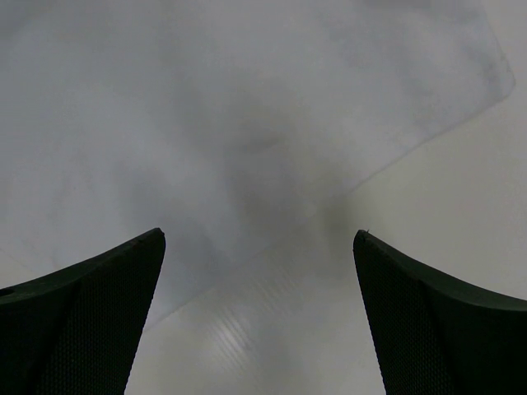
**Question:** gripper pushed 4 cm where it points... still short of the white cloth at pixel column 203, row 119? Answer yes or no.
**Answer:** Yes.

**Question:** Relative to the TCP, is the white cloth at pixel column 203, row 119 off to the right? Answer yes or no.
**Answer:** No.

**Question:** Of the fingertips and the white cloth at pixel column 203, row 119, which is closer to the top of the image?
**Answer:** The white cloth at pixel column 203, row 119.

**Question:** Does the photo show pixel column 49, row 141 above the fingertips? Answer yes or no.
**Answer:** Yes.

